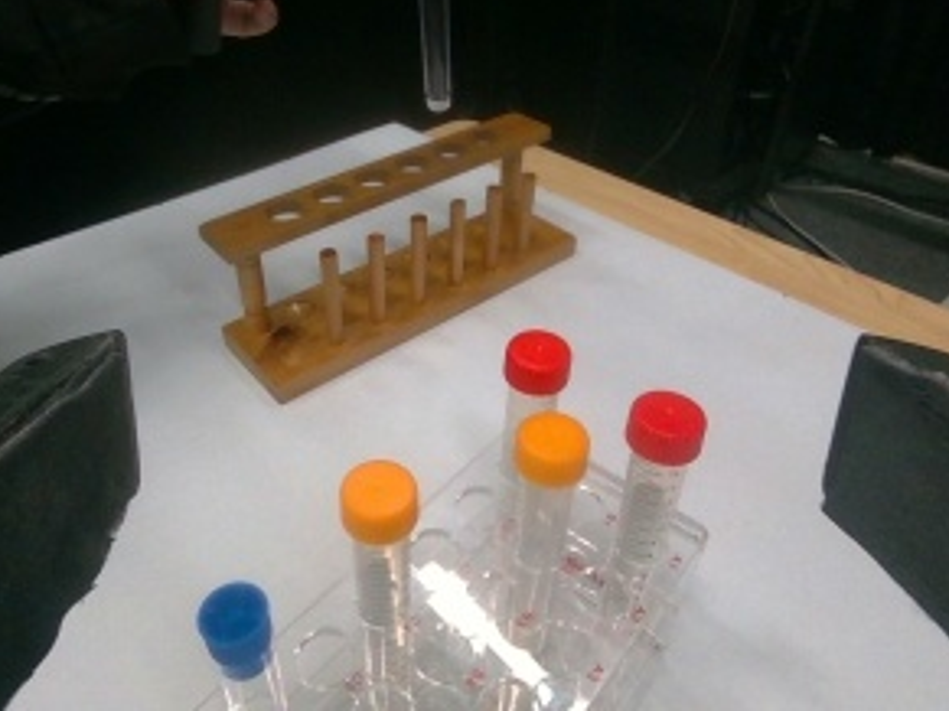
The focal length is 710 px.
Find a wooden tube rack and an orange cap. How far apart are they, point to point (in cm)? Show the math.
Wooden tube rack: pixel (304, 337), depth ≈ 41.2 cm
Orange cap: pixel (376, 487), depth ≈ 18.8 cm
Gap in the image plane ≈ 6.1 cm
Depth gap = 41.2 − 18.8 = 22.4 cm
Straight-line distance = √(gap in the image plane² + depth gap²) = √(6.1² + 22.4²) = 23.2 cm
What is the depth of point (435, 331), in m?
0.439
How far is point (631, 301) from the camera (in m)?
0.457
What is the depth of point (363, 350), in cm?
40.8
